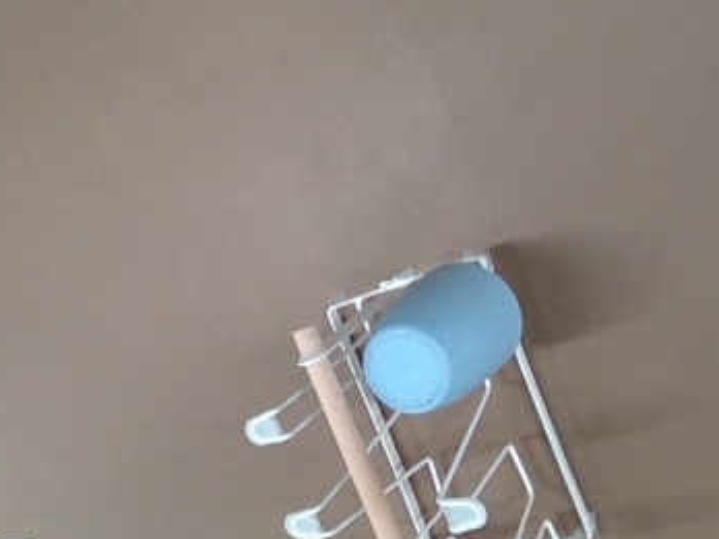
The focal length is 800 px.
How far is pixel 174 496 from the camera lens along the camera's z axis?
739mm

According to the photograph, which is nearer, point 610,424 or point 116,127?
point 610,424

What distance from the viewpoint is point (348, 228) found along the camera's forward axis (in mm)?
615

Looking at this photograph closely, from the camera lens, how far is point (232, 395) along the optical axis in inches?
27.16

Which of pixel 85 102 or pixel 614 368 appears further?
pixel 85 102

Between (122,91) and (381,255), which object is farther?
(122,91)

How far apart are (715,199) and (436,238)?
0.611 ft

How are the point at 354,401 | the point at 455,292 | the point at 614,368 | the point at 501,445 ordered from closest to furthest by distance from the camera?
1. the point at 455,292
2. the point at 614,368
3. the point at 501,445
4. the point at 354,401

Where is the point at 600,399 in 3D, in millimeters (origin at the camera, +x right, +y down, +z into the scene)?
(170, 93, 572)

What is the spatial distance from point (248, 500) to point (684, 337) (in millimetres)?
392

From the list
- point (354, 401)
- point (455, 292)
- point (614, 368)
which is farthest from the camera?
point (354, 401)

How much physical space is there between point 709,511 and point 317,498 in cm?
30.7

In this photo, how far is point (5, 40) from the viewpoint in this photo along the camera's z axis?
69.3 centimetres

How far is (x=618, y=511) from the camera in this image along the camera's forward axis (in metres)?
0.586

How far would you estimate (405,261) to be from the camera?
1.980ft

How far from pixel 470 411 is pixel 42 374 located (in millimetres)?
422

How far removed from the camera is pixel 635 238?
1.773 ft

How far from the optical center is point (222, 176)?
64.4 centimetres

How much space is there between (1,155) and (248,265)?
0.884 ft

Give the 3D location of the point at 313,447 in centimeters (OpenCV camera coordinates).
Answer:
(-4.0, 15.0, 67.2)

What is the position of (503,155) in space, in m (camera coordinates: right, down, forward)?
(0.098, -0.078, 0.560)

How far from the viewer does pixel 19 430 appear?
0.794 meters

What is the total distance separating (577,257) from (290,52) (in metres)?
0.257
